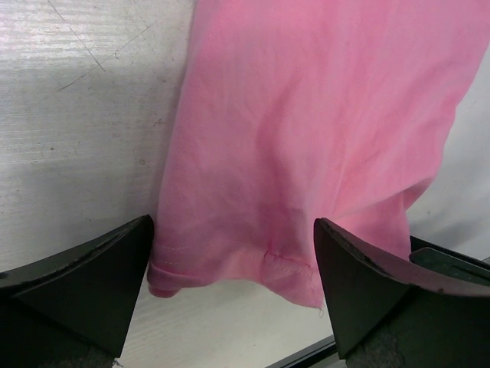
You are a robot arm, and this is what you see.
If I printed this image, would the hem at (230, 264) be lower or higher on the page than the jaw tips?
lower
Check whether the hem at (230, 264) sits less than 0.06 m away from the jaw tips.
yes
